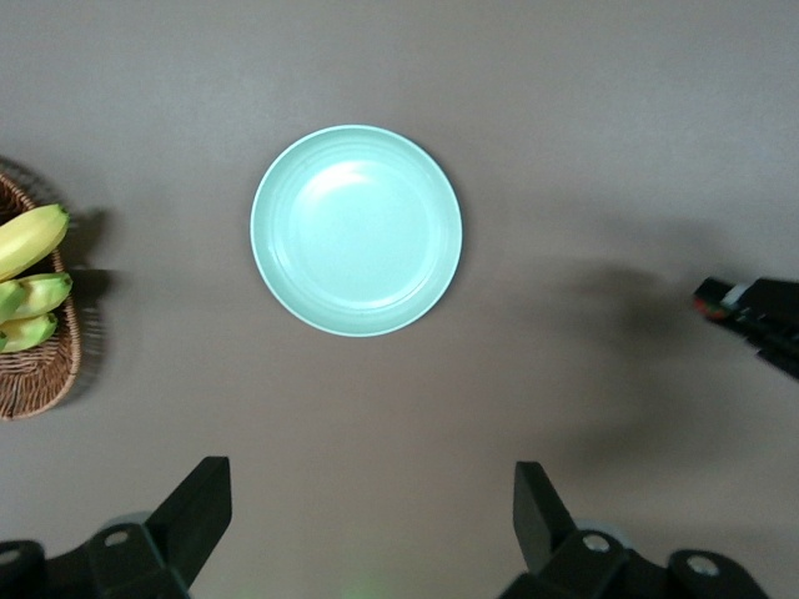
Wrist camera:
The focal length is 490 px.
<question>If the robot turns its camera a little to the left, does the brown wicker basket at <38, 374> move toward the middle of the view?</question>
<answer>yes</answer>
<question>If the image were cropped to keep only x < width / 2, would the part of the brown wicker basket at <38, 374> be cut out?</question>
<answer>no</answer>
